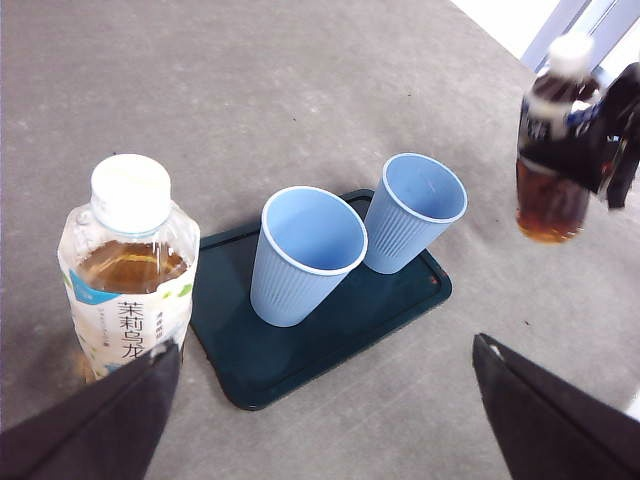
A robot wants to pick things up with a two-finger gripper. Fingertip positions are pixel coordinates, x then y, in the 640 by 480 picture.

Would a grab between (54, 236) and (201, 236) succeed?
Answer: Yes

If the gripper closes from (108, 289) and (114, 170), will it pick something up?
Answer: Yes

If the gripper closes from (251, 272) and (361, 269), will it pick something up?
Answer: Yes

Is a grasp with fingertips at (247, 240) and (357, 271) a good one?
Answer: Yes

